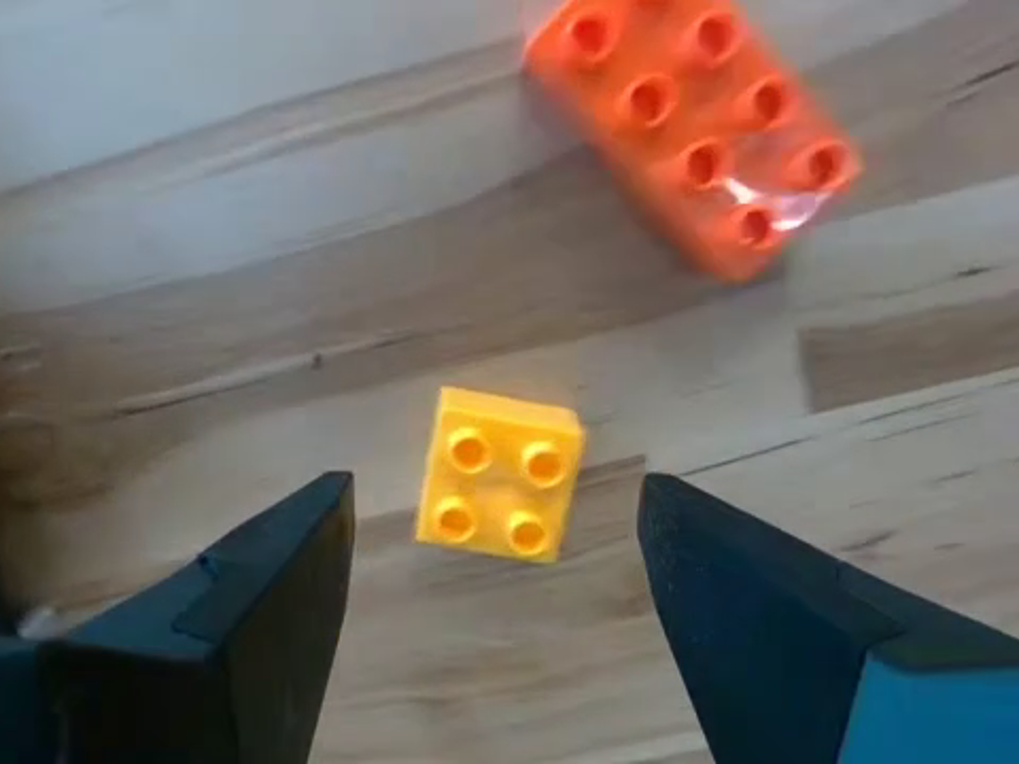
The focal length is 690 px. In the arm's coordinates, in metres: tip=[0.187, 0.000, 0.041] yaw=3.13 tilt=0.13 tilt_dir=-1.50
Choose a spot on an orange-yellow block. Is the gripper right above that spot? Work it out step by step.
Orange-yellow block: pixel (506, 453)
Going straight down, the gripper lands at: (497, 445)
Error right in the picture ≈ 0.002 m
Error up in the picture ≈ -0.002 m
Picture right, in the arm's axes = (cos(yaw), sin(yaw)) = (cos(3.13), sin(3.13)) = (-1.000, 0.012)
Picture up, in the arm's axes = (-sin(yaw), cos(yaw)) = (-0.012, -1.000)
Move = error right × picture right + error up × picture up = 0.002 × (-1.000, 0.012) + (-0.002) × (-0.012, -1.000) = (-0.002, 0.002) m
Target = tip + move = (0.187, 0.000) + (-0.002, 0.002) = (0.185, 0.002) m
Distance to move = √((-0.002)² + 0.002²) = 0.003 m
Lined up (within 0.02 m)? 0.003 < 0.02, so yes
